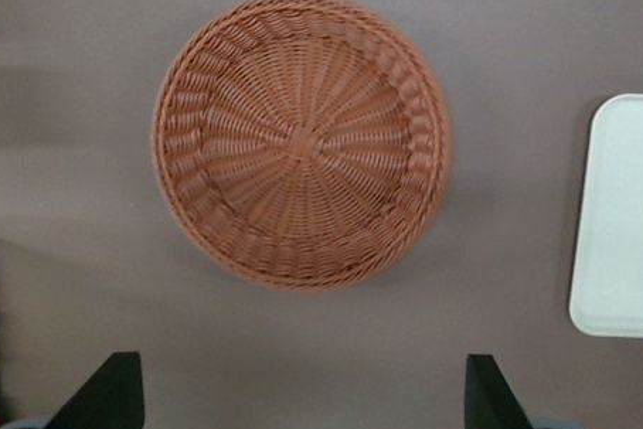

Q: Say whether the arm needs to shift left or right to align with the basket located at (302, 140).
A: left
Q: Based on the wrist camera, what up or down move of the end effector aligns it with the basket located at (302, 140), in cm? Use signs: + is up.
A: 3.0
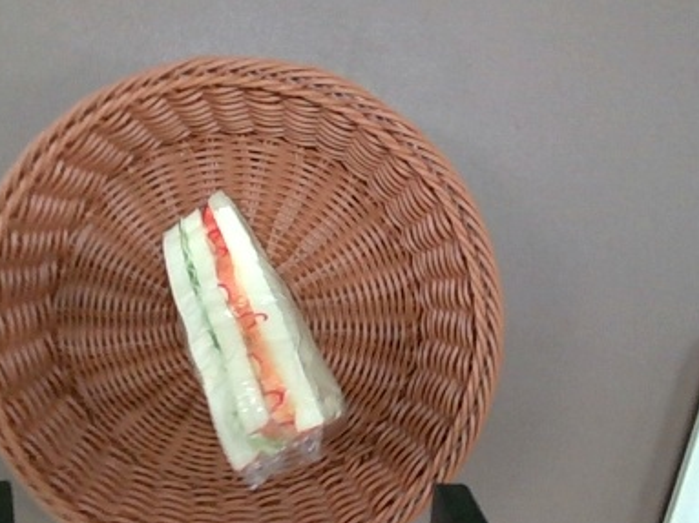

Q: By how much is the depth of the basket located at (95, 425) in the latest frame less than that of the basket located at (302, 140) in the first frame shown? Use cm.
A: 14.1
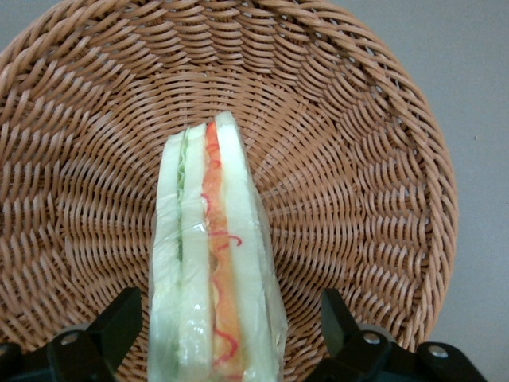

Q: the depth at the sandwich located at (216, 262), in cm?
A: 12.9
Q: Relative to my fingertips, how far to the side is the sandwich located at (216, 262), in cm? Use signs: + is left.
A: 0.5
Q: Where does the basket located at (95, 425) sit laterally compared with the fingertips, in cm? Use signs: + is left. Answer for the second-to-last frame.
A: 10.0
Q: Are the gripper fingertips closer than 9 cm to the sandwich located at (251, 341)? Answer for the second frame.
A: No.
